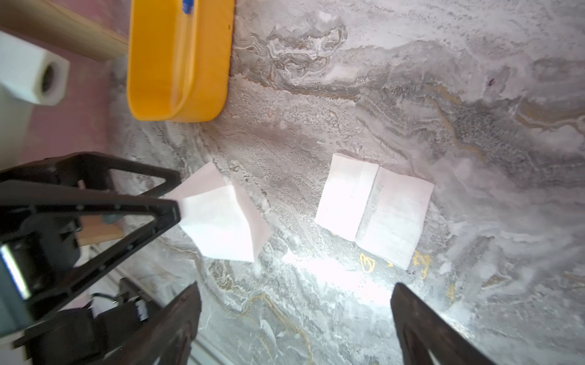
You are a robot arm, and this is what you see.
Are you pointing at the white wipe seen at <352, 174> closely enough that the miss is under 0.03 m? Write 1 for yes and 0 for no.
0
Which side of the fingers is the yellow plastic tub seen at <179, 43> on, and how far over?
Roughly 0.197 m left.
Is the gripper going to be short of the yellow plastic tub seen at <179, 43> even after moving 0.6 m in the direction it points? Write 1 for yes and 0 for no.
0
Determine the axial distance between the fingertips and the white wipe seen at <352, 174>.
0.123 m from the fingertips.
